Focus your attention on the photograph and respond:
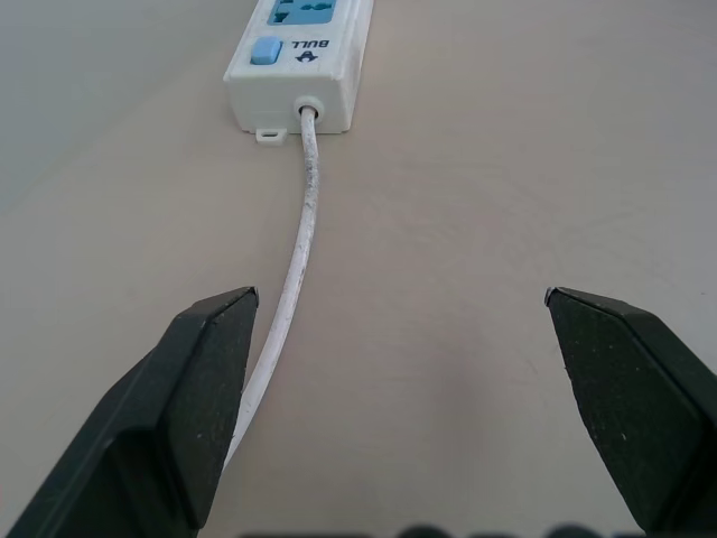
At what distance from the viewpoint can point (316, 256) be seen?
0.547 feet

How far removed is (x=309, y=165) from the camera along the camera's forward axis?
182mm

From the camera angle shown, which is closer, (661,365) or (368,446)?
(661,365)

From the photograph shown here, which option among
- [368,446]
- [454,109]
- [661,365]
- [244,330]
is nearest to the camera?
[661,365]

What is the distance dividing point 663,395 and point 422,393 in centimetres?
7.5

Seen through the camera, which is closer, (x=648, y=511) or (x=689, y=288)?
(x=648, y=511)

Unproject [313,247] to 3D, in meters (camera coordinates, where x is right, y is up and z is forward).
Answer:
(-0.017, 0.009, 0.169)

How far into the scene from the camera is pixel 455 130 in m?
0.20

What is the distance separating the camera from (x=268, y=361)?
140 mm

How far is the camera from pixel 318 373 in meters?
0.14

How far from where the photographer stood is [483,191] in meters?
0.18

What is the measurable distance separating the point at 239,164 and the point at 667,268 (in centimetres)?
17.5

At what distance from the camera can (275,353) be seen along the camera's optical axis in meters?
0.14

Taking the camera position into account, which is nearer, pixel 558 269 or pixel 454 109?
pixel 558 269

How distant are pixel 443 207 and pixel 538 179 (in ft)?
0.14

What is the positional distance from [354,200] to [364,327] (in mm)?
58

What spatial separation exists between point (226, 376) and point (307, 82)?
0.465 feet

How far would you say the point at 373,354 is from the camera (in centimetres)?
14.3

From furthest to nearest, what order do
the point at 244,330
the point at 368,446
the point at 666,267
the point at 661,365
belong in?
the point at 666,267, the point at 368,446, the point at 244,330, the point at 661,365

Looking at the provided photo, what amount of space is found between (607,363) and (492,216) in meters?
0.10

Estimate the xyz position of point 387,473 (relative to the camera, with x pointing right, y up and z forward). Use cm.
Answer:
(0.8, -5.5, 11.9)

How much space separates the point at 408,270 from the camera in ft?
0.53

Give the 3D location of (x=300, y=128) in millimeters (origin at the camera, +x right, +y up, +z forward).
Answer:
(-25, 63, 193)
